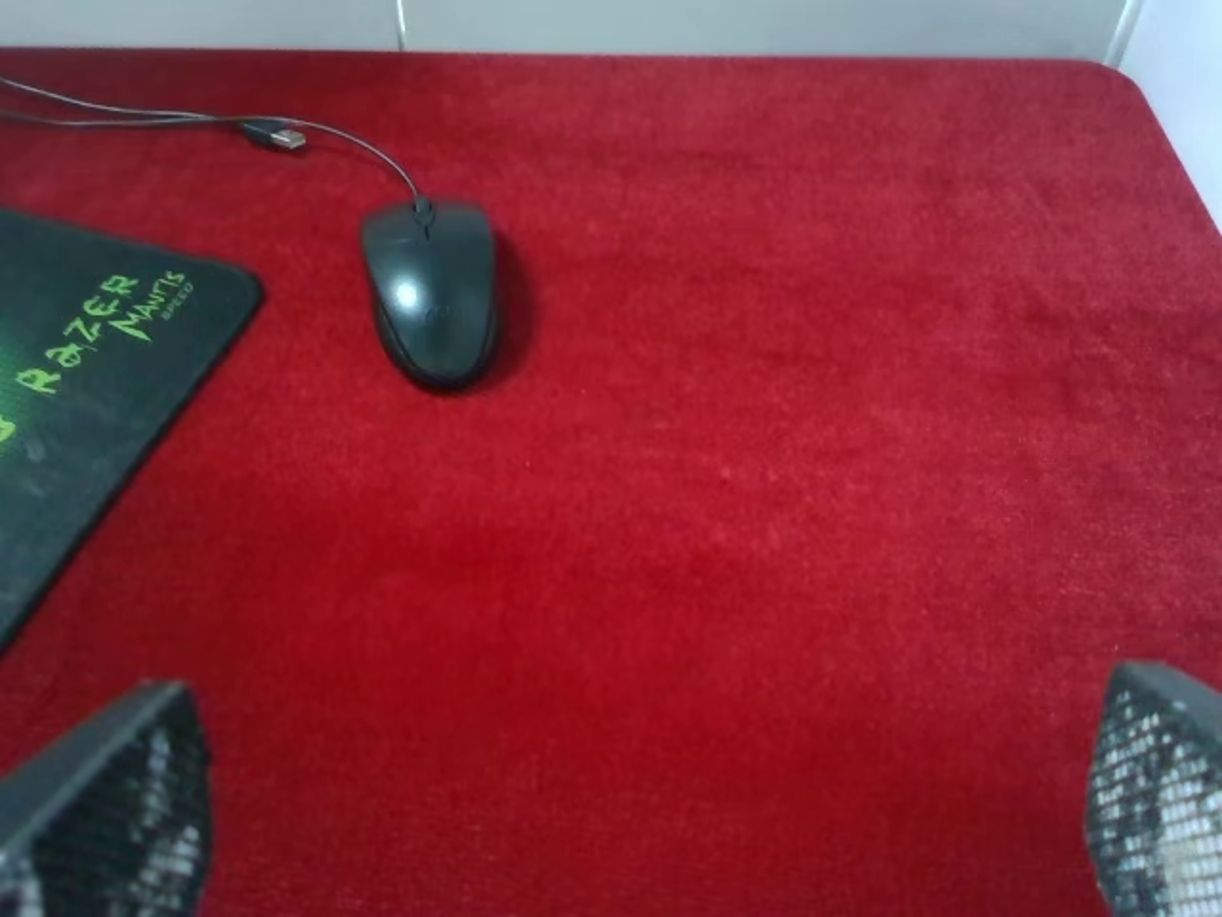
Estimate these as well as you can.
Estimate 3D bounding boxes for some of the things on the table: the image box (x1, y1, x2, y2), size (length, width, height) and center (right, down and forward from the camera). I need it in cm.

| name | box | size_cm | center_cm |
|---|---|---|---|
| black computer mouse | [363, 199, 498, 390] | [8.8, 5.4, 3.8] | [-7.5, -7.0, 49.7] |

